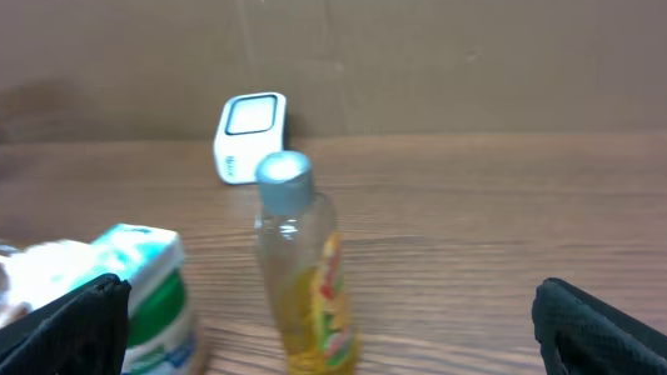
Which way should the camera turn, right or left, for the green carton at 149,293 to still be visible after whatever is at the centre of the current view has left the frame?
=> left
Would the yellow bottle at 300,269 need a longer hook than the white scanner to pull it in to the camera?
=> no
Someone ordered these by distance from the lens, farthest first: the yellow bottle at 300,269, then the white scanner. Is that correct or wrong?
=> wrong
